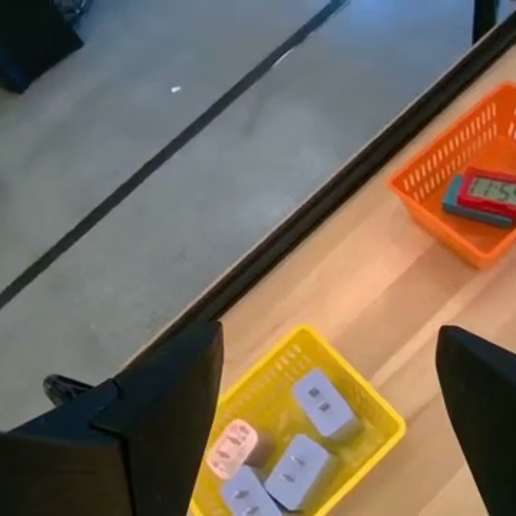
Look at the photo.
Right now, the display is 34.7 centimeters from the gripper tips.
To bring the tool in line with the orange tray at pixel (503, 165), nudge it right.
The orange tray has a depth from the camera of 44.5 centimeters.
